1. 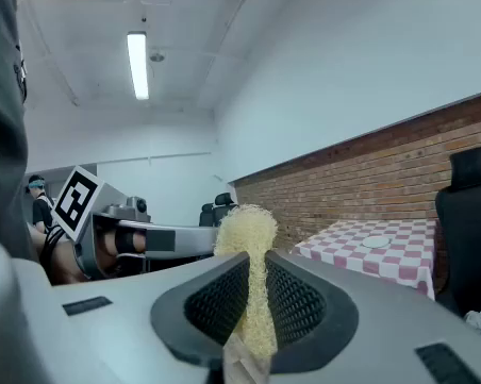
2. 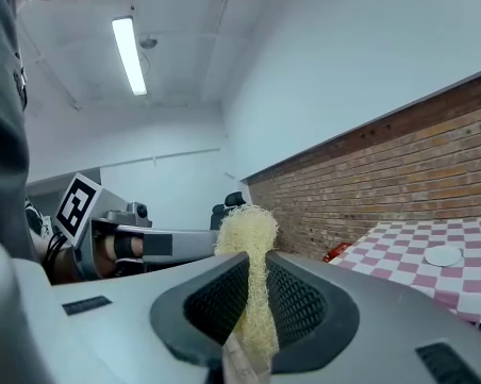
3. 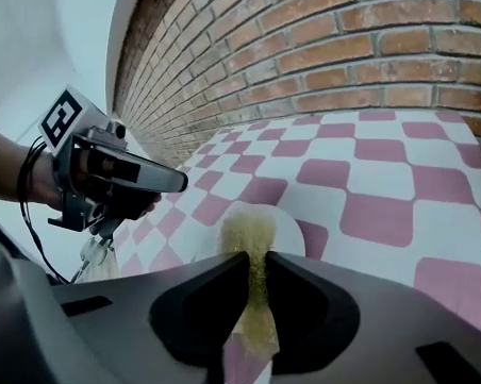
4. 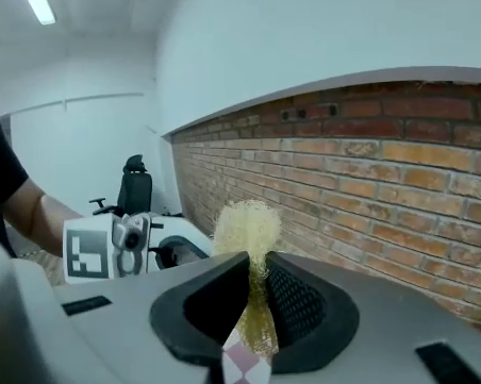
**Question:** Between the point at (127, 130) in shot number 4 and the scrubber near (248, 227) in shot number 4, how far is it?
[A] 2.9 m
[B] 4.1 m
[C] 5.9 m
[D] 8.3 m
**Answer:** [A] 2.9 m

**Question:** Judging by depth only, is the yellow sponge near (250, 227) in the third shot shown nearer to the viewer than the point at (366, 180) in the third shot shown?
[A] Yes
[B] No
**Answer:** [A] Yes

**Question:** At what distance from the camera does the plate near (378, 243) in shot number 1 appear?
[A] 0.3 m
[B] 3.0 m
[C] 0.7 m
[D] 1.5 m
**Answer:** [C] 0.7 m

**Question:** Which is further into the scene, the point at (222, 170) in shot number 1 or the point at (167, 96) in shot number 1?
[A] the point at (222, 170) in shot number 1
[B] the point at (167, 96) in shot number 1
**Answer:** [A] the point at (222, 170) in shot number 1

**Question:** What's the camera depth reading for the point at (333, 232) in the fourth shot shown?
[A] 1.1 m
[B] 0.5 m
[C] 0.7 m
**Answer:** [B] 0.5 m

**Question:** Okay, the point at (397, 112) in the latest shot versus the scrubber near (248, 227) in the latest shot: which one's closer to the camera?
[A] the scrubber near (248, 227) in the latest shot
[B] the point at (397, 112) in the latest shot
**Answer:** [A] the scrubber near (248, 227) in the latest shot

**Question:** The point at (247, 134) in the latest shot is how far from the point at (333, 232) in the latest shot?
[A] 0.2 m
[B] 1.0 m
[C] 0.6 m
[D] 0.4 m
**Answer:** [C] 0.6 m

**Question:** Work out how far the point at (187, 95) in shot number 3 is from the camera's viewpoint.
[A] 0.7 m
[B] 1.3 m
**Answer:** [A] 0.7 m

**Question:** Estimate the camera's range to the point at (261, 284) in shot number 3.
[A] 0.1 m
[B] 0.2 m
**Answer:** [A] 0.1 m

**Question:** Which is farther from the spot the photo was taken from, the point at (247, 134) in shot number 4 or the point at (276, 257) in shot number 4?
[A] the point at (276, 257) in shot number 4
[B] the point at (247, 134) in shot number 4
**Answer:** [B] the point at (247, 134) in shot number 4

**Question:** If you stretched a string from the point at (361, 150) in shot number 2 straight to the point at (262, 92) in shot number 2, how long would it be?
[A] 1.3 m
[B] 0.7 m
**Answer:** [A] 1.3 m

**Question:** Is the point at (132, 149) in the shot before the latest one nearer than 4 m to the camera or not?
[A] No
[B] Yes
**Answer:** [B] Yes

